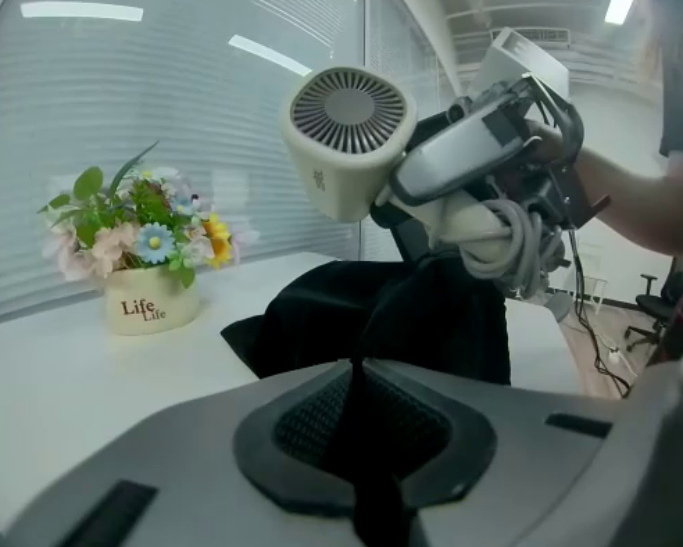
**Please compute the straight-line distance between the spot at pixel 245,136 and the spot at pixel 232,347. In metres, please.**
0.468 m

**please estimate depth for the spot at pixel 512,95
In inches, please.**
3.6 in

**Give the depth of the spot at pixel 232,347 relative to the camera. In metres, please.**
0.200 m

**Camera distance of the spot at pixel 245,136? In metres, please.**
0.414 m

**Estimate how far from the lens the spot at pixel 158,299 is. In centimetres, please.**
19.7 cm

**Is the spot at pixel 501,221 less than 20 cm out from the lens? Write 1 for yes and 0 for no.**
1

